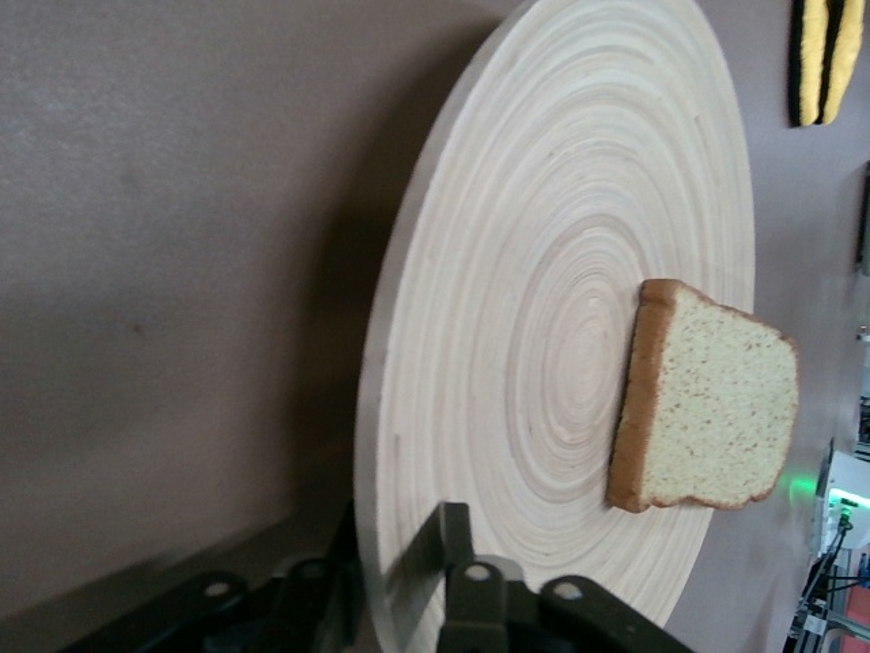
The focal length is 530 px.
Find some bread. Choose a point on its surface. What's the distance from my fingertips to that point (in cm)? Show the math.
Where the fingertips would meet: pixel (406, 531), depth ≈ 16.4 cm
Bread: pixel (708, 400), depth ≈ 27.5 cm
Ahead = object depth − fingertip depth = 27.5 − 16.4 = 11.1 cm
Right of the fingertips ≈ 15.2 cm
Down from the fingertips ≈ -2.6 cm
Distance = √(ahead² + right² + down²) = √(11.1² + 15.2² + (-2.6)²) = 19.0 cm
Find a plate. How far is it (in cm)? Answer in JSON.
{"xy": [543, 312], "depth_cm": 19.9}
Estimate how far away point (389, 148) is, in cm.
15.1
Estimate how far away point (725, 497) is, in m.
0.289
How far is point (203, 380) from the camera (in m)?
0.118
